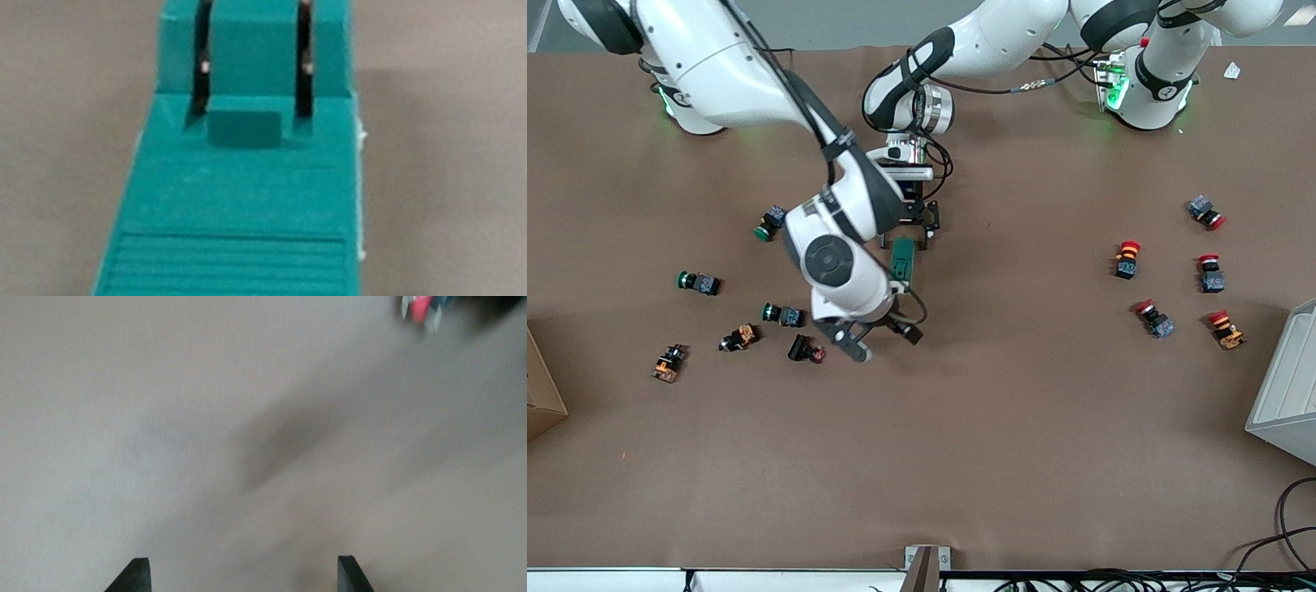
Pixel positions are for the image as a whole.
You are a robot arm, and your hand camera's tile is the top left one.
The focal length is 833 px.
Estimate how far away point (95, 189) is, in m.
0.202
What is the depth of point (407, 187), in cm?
20.1
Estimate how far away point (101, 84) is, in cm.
24.2
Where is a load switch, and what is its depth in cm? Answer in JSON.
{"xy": [230, 273], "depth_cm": 13.6}
